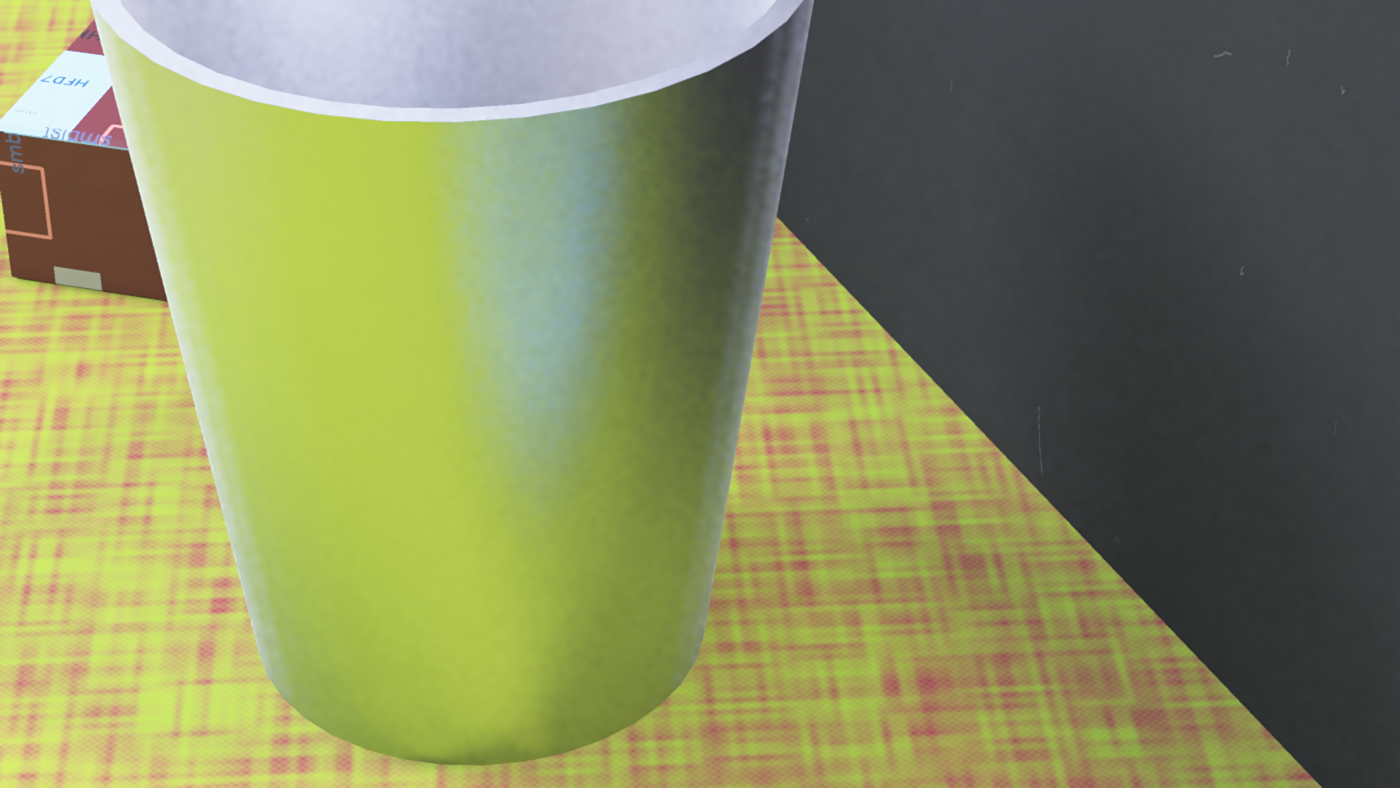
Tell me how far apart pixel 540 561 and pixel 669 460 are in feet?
0.07

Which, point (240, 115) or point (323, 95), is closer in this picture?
point (240, 115)

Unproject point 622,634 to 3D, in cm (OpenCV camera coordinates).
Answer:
(-1.0, 3.1, 41.3)

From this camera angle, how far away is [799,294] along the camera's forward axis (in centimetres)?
51.6

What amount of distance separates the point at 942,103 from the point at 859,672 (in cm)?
8.9

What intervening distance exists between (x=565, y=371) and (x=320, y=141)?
0.142ft

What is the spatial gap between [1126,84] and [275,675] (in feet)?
0.45

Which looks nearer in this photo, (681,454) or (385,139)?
(385,139)

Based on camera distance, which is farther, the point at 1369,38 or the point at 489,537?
the point at 489,537

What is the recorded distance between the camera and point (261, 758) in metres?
0.42

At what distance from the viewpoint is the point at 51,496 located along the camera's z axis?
469 mm

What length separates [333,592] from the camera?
404 mm

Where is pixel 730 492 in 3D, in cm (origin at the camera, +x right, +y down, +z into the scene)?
(0.4, 1.4, 47.1)

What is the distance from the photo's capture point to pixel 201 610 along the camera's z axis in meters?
0.45

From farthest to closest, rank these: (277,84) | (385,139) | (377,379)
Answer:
(277,84)
(377,379)
(385,139)

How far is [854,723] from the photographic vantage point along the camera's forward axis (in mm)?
427

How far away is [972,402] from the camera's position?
1.590ft

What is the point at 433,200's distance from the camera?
358 mm

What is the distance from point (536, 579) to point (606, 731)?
33 mm

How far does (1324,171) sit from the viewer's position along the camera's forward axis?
1.254ft

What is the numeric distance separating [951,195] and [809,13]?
95 mm

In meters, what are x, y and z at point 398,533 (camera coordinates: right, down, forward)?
(-0.037, 0.017, 0.393)

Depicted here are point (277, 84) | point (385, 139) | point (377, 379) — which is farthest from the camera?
point (277, 84)
